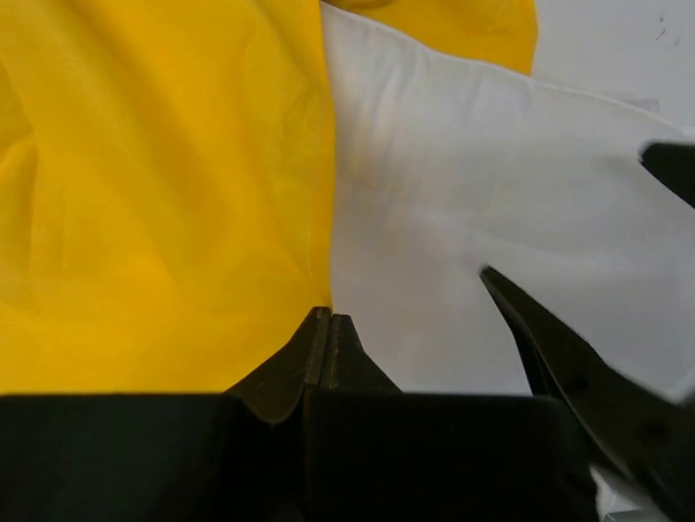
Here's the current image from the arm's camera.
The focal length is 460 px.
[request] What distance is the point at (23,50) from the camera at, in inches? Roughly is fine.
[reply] From the lens, the point at (23,50) is about 8 inches away.
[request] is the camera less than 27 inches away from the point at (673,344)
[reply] Yes
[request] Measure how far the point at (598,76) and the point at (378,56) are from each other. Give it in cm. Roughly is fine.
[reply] The point at (598,76) and the point at (378,56) are 21 centimetres apart.
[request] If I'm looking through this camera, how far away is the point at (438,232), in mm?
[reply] The camera is separated from the point at (438,232) by 264 millimetres.
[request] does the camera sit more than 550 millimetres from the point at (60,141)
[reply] No
